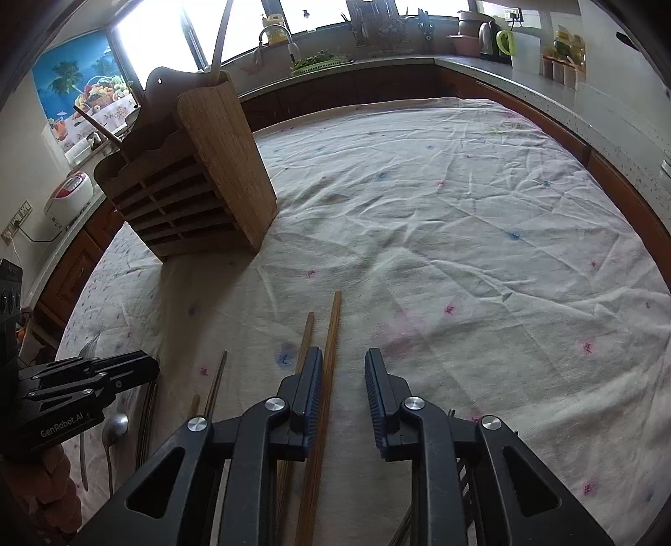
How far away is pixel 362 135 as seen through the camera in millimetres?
304

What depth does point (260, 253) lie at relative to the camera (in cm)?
19.9

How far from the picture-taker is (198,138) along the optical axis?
0.124 meters

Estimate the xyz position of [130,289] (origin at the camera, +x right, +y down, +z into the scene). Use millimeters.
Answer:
(-246, 2, 227)

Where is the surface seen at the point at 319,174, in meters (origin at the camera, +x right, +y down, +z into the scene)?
(-0.023, -0.121, 0.256)

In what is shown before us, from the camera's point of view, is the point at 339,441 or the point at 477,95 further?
the point at 477,95

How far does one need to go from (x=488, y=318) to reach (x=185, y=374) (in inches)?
7.59

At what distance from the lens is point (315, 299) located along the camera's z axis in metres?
0.159

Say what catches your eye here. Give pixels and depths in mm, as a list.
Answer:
- wooden chopstick [329,357]: 134 mm

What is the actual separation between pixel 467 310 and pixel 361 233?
0.093 m

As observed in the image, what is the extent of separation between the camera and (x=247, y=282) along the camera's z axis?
183mm

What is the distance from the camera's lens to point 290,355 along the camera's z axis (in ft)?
0.459

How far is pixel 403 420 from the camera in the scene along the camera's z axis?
2.76 inches

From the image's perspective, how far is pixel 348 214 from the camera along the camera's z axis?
0.203m

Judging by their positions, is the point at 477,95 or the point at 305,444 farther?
the point at 477,95

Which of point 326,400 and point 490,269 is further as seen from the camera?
point 490,269

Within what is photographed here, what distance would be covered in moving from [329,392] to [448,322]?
7.3cm

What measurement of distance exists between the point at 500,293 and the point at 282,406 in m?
0.130
